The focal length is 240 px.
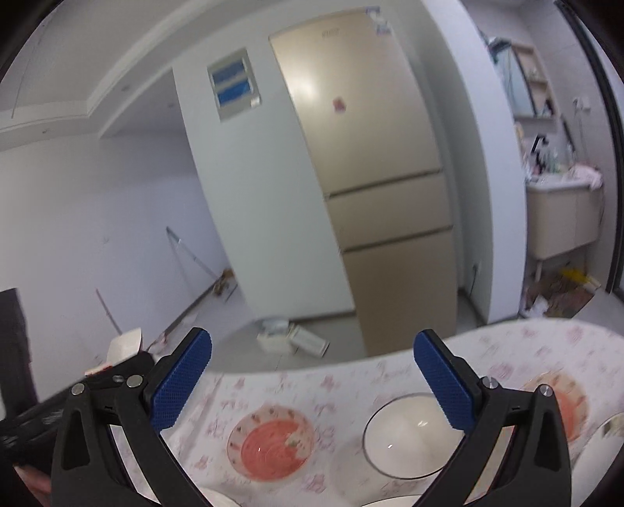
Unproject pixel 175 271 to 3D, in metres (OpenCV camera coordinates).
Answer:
(-1.605, 0.129, 2.512)

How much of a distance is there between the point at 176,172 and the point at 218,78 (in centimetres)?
188.1

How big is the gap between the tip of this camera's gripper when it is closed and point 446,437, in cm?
26.4

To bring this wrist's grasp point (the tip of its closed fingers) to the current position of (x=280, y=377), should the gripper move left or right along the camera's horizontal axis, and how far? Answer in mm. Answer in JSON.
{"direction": "left", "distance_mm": 58}

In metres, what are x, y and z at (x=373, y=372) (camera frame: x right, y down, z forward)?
(0.105, 0.190, 0.366)

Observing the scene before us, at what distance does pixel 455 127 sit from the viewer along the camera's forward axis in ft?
3.175

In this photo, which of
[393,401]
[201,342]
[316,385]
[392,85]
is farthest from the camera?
[392,85]

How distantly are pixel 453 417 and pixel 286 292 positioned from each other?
1727 millimetres

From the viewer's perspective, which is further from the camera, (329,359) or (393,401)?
(329,359)

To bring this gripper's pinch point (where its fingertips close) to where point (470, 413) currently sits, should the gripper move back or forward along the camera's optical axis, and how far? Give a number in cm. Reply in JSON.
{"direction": "back", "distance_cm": 7.7}

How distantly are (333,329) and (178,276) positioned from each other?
1990 millimetres

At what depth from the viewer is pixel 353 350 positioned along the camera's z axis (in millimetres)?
1403

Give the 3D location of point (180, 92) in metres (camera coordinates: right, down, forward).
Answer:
(-0.995, -1.280, 1.286)

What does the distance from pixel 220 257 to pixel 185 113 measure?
7.421 ft

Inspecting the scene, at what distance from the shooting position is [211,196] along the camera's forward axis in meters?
1.579

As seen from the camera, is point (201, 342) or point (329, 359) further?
point (329, 359)

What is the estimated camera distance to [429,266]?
96.4 centimetres

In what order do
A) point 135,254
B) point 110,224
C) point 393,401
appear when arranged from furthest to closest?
point 135,254
point 110,224
point 393,401

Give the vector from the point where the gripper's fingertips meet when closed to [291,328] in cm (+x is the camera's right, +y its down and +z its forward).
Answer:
(-12.9, 41.3, 141.3)

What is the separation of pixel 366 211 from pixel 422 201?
0.237 meters

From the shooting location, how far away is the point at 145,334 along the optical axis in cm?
192.4

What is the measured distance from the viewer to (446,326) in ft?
3.491

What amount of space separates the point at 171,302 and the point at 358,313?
2.211m

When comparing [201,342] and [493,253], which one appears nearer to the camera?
[201,342]

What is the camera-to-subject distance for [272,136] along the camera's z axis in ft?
4.422

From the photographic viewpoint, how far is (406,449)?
0.211m

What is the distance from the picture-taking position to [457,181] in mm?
1206
